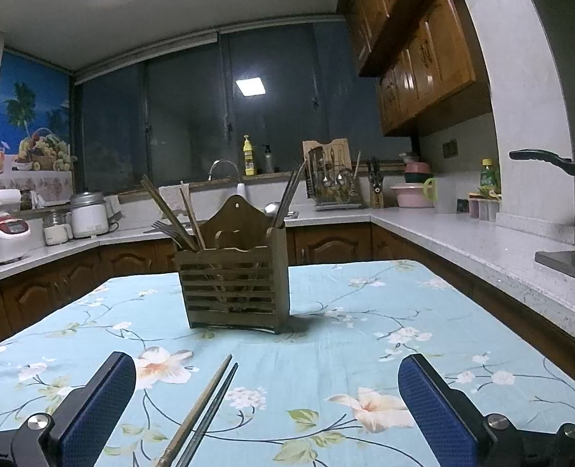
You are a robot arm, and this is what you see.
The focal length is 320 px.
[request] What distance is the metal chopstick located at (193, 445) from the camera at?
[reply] 0.19 metres.
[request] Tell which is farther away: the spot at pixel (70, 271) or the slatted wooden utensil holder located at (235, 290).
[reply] The spot at pixel (70, 271).
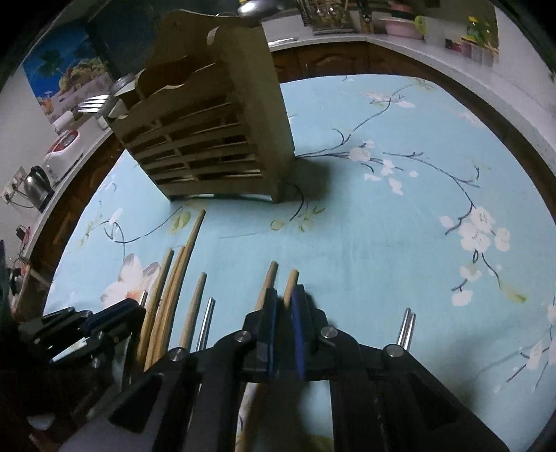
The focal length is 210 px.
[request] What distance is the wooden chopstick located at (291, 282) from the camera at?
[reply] 0.13 metres.
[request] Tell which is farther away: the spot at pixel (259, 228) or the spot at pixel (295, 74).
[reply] The spot at pixel (295, 74).
